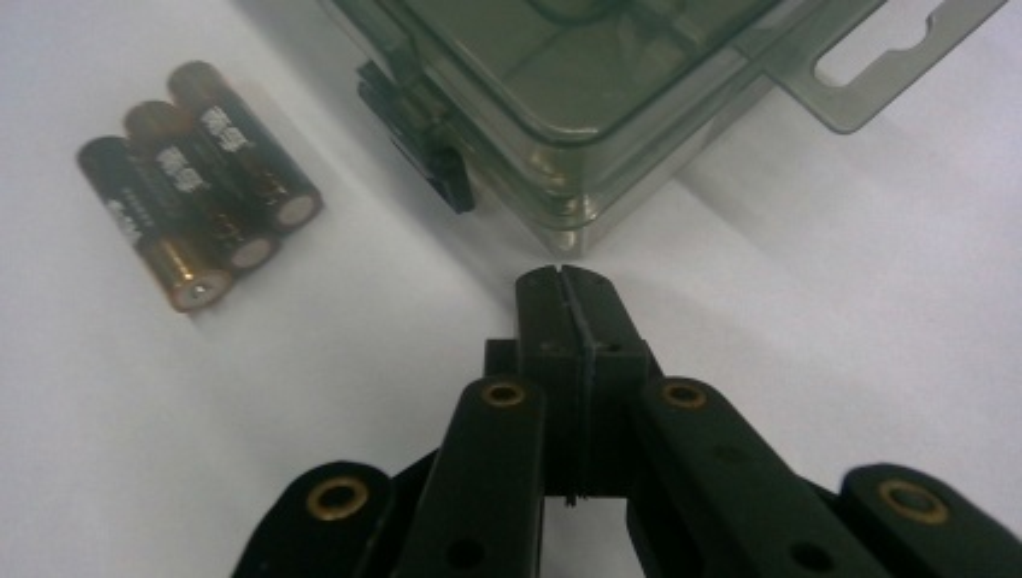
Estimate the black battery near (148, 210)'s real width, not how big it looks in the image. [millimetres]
15 mm

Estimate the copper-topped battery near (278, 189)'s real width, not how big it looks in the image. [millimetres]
12 mm

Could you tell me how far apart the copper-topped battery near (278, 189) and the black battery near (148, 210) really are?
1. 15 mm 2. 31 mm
2

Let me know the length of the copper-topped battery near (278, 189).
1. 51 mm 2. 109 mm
1

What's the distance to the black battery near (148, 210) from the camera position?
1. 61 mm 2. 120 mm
2

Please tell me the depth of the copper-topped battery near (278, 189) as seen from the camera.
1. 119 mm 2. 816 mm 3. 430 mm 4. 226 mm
1

